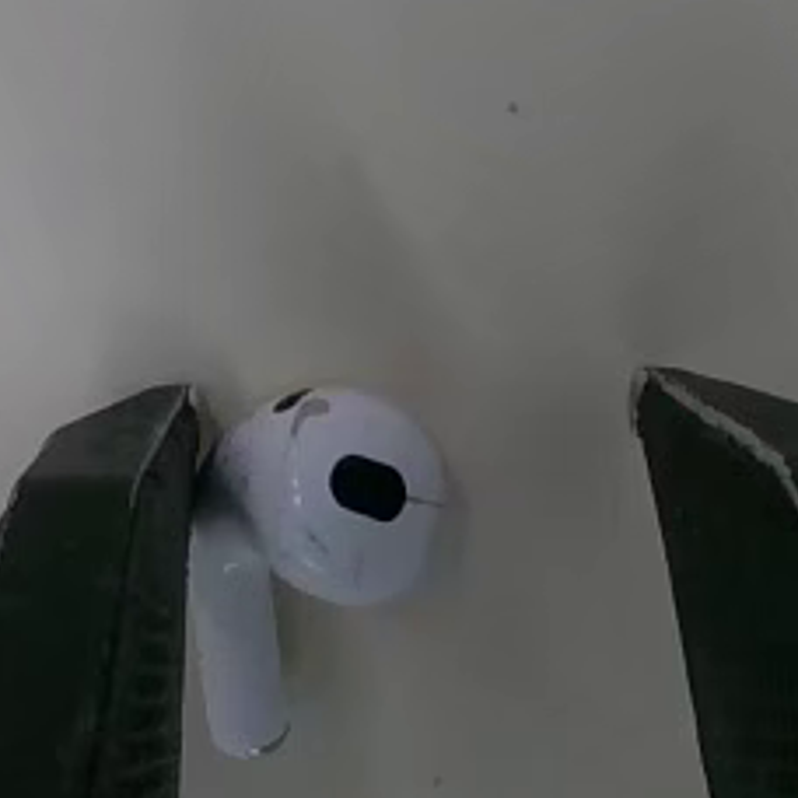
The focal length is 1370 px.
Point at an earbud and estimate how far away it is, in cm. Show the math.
Pixel: (327, 491)
Endpoints: (199, 653), (399, 414)
Size in the image = √((399 - 199)² + (653 - 414)²) = 312 px
True size ≈ 2.3 cm
Depth = focal length · true size / size in the image = 1370 · 2.3 / 312 = 10.1 cm
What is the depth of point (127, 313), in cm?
9.8
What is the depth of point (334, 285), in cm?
9.9
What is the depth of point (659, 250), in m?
0.101
